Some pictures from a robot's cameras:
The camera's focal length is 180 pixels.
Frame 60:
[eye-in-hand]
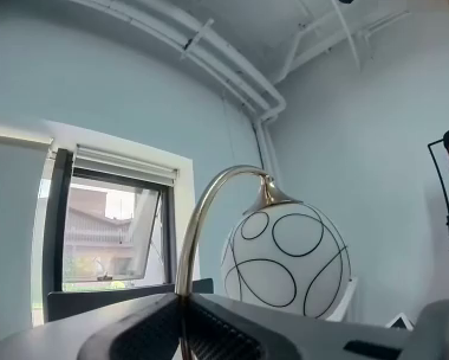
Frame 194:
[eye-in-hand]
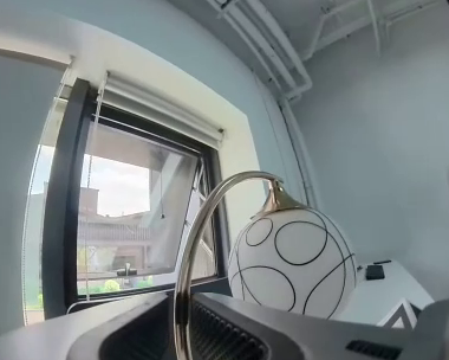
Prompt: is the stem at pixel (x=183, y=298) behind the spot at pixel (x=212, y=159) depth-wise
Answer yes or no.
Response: No

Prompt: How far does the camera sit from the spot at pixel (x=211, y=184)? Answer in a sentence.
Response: Looking through the camera, the spot at pixel (x=211, y=184) is about 103 cm away.

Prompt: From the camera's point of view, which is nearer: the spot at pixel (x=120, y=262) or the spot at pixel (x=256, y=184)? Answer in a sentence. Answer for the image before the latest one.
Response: Of the spot at pixel (x=256, y=184) and the spot at pixel (x=120, y=262), the one nearer the lens is the spot at pixel (x=120, y=262).

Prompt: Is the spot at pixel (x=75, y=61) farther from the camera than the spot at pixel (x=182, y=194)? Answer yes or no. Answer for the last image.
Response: No

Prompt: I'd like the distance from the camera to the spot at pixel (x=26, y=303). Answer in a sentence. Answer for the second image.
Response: Relative to the camera, the spot at pixel (x=26, y=303) sits at a depth of 18 cm.

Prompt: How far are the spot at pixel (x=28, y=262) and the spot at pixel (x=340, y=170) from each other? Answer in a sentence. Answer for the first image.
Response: The real-world distance between the spot at pixel (x=28, y=262) and the spot at pixel (x=340, y=170) is approximately 247 cm.

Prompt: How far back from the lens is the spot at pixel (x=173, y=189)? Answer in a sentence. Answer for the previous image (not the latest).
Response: The z-distance from the camera to the spot at pixel (x=173, y=189) is 127 cm.

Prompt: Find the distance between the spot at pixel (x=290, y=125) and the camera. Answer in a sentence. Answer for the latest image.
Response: Looking through the camera, the spot at pixel (x=290, y=125) is about 200 cm away.

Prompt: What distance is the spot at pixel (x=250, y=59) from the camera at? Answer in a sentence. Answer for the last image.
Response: The scene depth at the spot at pixel (x=250, y=59) is 171 cm.

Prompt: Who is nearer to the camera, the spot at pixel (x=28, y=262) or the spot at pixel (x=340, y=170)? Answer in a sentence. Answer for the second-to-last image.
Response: Of the spot at pixel (x=28, y=262) and the spot at pixel (x=340, y=170), nearest the camera position is the spot at pixel (x=28, y=262).

